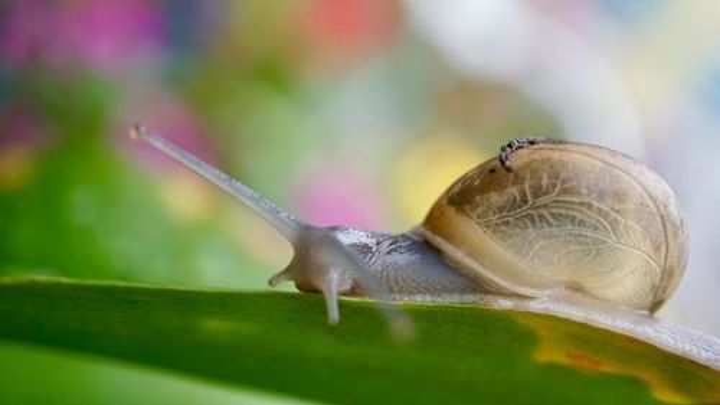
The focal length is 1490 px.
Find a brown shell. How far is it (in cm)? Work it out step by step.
Position in the image: (566, 227)
Endpoints: (431, 209), (687, 241)
Size in the image = √((687 - 431)² + (241 - 209)²) = 258 px
Real size ≈ 1.4 cm
Distance from the camera = focal length × real size / size in the image = 1490 × 1.4 / 258 = 8.1 cm
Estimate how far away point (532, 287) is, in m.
0.08
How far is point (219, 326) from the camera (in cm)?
6.5
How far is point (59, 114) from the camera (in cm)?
11.4
